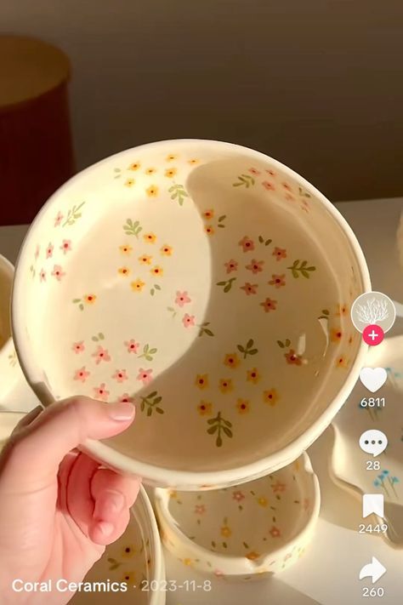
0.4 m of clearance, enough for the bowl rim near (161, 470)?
yes
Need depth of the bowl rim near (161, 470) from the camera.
0.517 m
